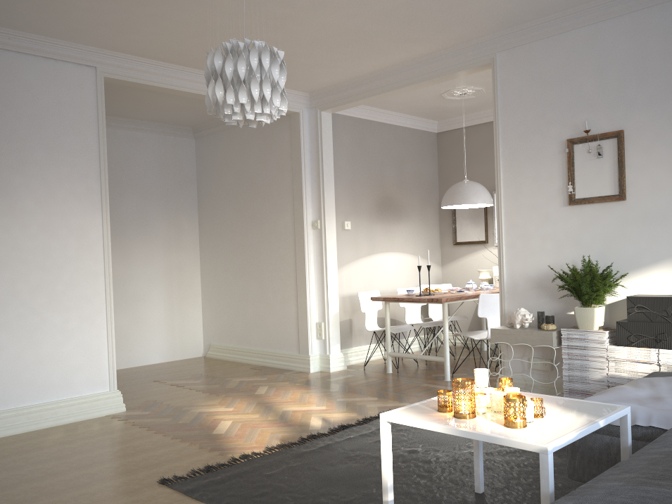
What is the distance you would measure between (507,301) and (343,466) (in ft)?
6.90

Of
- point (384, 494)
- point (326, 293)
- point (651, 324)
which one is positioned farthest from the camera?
point (326, 293)

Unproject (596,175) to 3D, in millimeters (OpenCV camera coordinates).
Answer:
(1796, -526, 4294)

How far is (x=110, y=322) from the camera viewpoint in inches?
191

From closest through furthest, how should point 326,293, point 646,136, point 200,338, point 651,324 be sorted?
point 651,324, point 646,136, point 326,293, point 200,338

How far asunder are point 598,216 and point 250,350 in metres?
4.07

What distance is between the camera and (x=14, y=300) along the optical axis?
4390 mm

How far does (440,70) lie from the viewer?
521 cm

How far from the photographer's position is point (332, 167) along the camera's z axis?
637 cm

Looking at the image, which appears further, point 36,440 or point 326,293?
point 326,293

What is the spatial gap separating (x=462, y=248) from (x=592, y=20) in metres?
3.68

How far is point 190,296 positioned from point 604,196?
5.00 meters

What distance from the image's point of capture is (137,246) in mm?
7147

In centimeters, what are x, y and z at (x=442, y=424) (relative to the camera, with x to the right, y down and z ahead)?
(39, 63, 227)

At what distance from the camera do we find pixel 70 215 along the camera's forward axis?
15.4 ft

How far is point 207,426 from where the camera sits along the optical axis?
4309 mm

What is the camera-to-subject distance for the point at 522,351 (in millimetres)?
4713

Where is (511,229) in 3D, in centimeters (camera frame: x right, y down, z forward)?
(134, -17, 477)

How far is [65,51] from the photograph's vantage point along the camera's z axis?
466 centimetres

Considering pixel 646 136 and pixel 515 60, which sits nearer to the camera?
pixel 646 136

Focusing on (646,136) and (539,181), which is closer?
(646,136)

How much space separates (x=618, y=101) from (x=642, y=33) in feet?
1.45

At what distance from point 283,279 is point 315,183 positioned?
3.48 ft
